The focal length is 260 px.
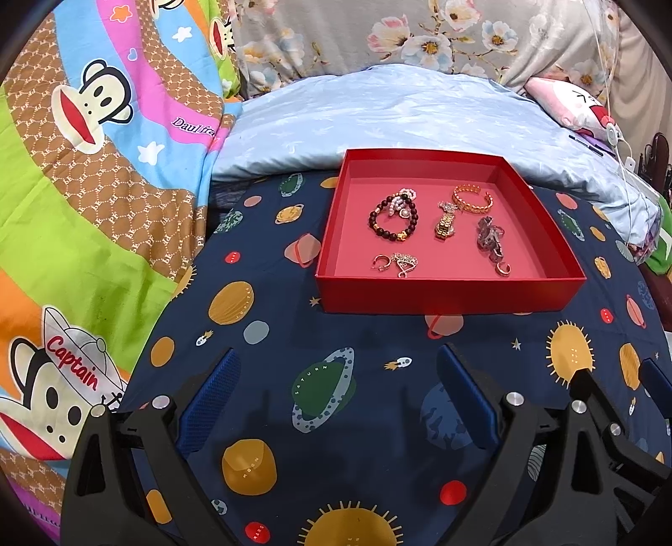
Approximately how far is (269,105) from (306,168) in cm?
47.8

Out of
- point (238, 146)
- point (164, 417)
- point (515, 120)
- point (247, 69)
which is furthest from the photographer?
point (247, 69)

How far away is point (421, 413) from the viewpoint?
0.16 meters

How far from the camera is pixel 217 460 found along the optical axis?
0.471 feet

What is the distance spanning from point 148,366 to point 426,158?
1.425ft

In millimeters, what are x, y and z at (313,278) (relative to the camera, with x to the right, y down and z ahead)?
(-23, 5, 253)

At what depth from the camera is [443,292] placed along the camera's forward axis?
0.594 ft

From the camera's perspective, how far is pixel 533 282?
159 mm

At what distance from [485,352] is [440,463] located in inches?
3.72

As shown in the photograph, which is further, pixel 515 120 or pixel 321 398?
pixel 515 120

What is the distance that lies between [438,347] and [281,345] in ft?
0.42

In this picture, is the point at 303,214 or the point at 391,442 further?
the point at 303,214

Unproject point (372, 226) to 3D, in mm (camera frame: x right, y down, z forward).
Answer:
(41, -53, 289)

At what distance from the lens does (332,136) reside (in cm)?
41.1

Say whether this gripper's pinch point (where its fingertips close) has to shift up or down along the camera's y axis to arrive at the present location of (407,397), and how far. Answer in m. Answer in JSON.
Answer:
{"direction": "down", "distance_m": 0.056}

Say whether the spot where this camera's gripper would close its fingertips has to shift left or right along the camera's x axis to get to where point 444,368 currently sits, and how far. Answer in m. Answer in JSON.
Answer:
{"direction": "right", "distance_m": 0.046}

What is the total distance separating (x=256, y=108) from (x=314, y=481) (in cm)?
90.1

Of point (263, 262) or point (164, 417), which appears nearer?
point (164, 417)

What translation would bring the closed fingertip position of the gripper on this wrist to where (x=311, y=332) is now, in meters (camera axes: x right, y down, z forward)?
(-0.021, 0.016, 0.083)

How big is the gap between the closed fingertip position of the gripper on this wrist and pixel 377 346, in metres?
0.08

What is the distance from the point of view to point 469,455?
0.13 meters

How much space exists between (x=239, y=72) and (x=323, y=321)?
106.8 centimetres

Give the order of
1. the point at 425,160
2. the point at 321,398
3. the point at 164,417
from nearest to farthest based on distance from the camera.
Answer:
the point at 164,417, the point at 321,398, the point at 425,160

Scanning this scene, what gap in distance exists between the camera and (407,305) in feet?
0.66

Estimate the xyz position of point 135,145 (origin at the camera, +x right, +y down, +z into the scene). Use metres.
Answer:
(-0.377, -0.240, 0.331)

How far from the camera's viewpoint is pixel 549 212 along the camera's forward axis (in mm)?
279

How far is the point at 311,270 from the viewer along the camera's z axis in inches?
10.27
